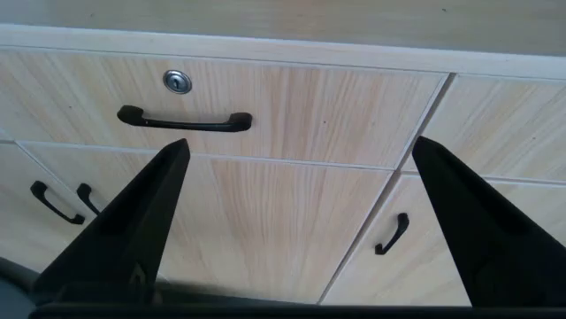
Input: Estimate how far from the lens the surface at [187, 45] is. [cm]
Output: I'd say 24.3 cm.
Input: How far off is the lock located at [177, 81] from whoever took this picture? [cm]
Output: I'd say 27.5 cm.
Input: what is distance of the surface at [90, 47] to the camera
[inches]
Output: That's 9.7 in.
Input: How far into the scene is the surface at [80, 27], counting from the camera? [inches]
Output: About 9.3 in.
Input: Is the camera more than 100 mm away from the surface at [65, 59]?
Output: Yes.
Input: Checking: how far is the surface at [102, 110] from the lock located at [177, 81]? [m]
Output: Looks like 0.106 m.
